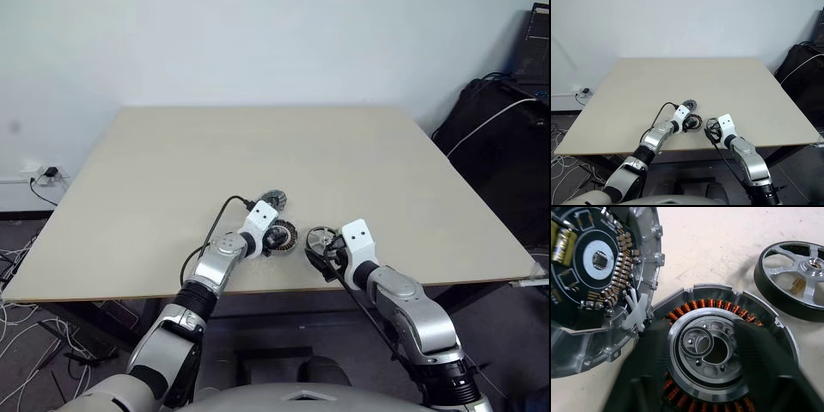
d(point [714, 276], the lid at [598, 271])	12.6 cm
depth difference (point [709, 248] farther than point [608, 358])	12.3 cm
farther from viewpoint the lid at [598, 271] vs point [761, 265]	point [761, 265]
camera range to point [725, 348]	10.6 cm
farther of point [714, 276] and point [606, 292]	point [714, 276]
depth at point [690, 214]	25.9 cm
